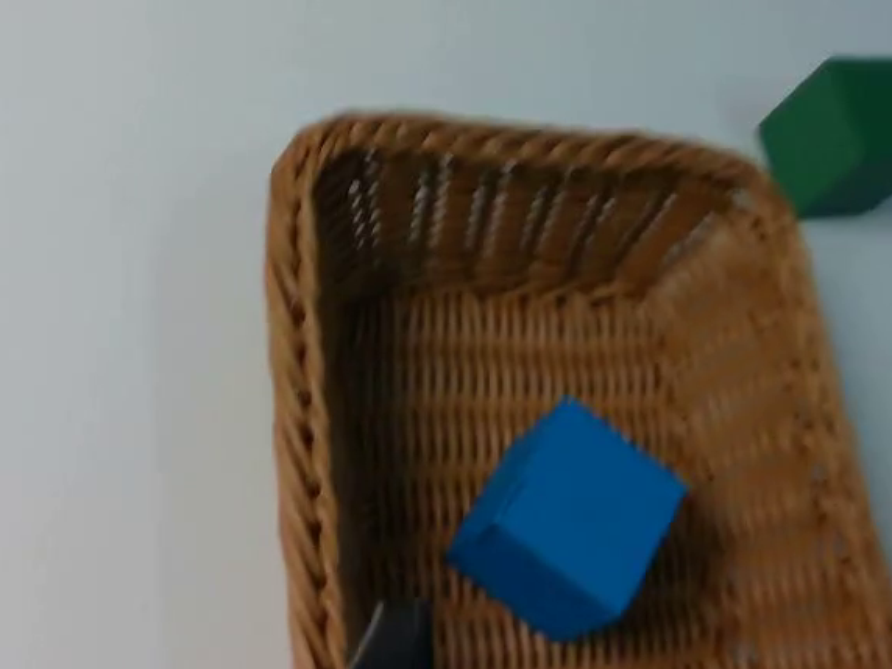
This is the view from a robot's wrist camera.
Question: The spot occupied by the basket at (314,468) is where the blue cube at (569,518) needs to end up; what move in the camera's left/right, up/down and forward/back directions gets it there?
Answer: Left 78 mm, up 17 mm, back 18 mm

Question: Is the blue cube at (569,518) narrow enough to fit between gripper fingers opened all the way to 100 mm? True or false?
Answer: True

